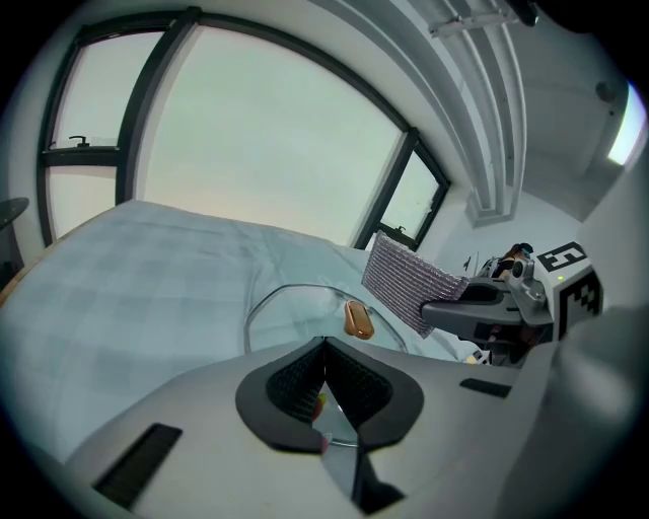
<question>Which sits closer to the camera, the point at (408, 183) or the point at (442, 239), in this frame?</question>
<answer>The point at (408, 183)</answer>
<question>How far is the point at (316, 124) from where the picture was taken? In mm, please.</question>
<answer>728 millimeters</answer>
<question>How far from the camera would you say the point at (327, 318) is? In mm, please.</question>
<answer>290 millimeters</answer>
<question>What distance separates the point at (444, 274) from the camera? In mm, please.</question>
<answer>134 millimeters</answer>
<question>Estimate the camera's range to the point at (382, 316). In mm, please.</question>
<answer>366 millimeters</answer>
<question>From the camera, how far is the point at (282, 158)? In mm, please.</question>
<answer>771 millimeters</answer>
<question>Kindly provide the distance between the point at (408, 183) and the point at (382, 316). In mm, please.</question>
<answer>1318 millimeters</answer>
